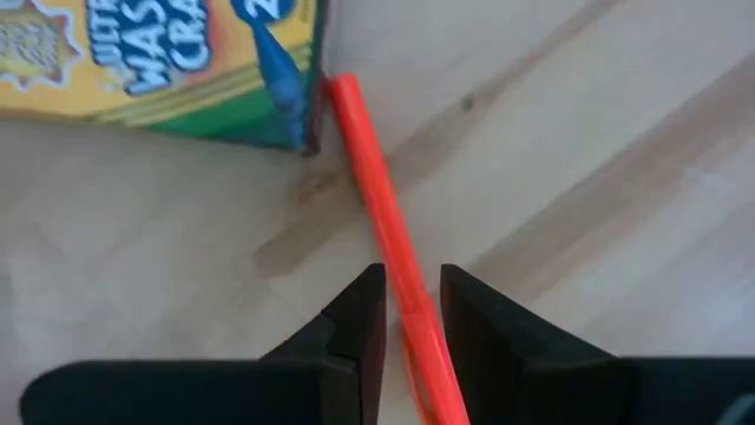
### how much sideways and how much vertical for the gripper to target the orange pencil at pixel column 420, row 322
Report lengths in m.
0.003 m right / 0.020 m down

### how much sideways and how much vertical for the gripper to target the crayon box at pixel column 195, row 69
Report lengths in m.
0.053 m left / 0.057 m up

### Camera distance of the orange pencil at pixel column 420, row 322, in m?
0.125 m

